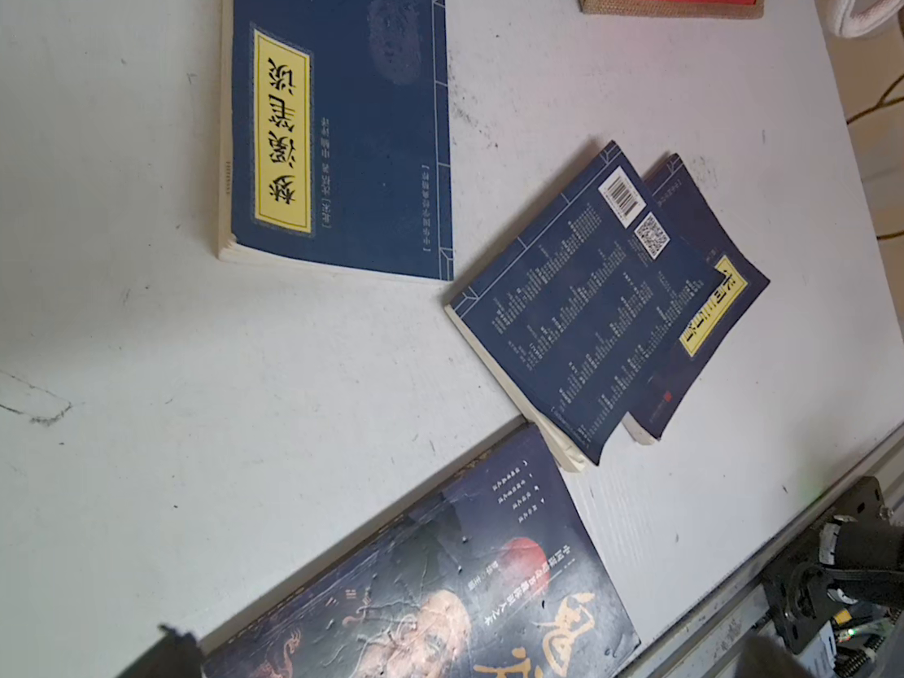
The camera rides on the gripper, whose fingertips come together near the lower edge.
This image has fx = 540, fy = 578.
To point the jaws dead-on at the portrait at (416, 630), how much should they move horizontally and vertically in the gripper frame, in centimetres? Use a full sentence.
The sideways and vertical offset from the gripper's axis to the portrait at (416, 630) is 2.8 centimetres to the left and 16.0 centimetres down.
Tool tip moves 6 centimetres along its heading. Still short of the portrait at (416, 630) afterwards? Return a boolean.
true
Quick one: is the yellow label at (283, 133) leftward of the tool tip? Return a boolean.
true
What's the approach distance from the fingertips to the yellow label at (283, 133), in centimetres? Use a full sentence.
The axial distance from the jaws to the yellow label at (283, 133) is 23.2 centimetres.
